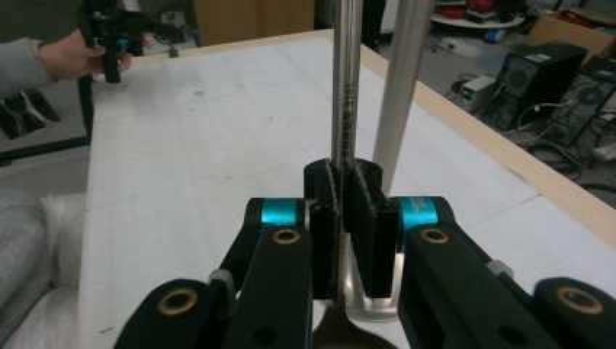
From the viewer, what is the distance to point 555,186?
1.357 feet

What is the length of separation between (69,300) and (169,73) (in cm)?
44.5

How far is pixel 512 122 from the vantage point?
1.60 m

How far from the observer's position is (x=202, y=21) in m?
1.99

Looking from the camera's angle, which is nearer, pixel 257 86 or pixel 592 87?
pixel 257 86

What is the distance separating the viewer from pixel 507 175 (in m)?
0.41

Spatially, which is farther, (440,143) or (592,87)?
(592,87)

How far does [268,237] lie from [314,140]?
0.40m

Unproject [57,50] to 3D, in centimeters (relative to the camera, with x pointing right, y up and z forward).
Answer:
(-39.4, 19.5, 49.3)

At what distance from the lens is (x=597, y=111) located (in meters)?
1.38

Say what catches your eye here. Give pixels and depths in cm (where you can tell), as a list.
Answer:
- pole (403, 80): 19.2 cm
- shaft (346, 87)

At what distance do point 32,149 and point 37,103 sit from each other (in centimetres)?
31.3

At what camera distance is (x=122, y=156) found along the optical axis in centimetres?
43.5

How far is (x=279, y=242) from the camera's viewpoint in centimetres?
6.7

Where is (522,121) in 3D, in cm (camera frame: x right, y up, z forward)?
(109.7, 26.9, 160.5)

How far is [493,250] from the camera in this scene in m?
0.32

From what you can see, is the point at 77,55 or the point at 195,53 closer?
the point at 77,55

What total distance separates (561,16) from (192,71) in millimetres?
2701
